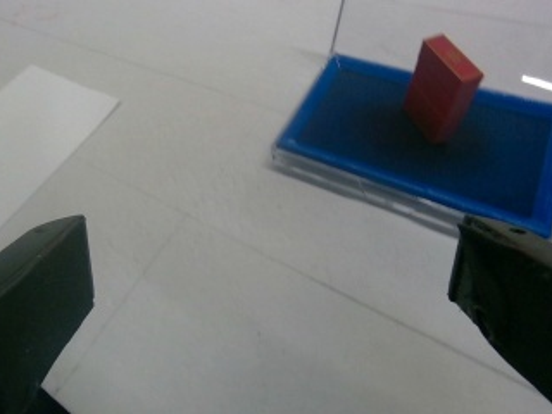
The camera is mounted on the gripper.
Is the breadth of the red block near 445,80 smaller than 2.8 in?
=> yes
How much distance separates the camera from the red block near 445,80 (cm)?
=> 17.0 cm or so.
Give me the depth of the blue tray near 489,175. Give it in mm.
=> Its depth is about 183 mm.
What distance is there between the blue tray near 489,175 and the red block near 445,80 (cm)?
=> They're about 5.3 cm apart.
